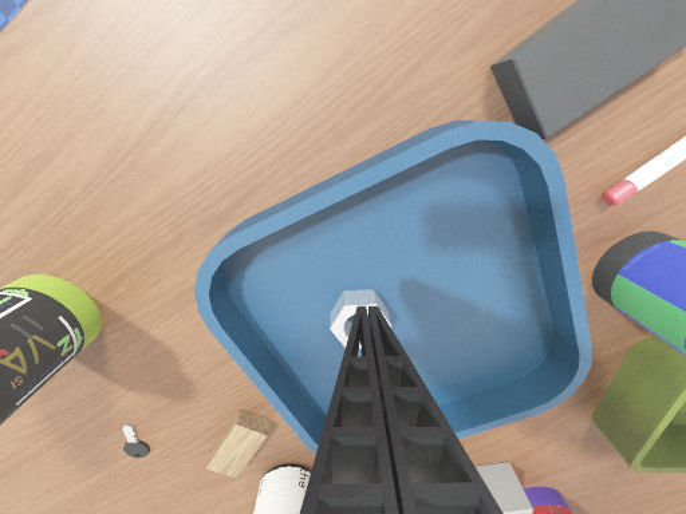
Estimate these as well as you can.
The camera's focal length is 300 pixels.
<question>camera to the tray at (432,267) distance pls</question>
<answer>184 mm.</answer>
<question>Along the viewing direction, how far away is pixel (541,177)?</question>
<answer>140 mm.</answer>
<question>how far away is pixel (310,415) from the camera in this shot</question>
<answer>223 mm.</answer>
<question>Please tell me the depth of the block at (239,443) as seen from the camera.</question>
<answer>232 mm.</answer>
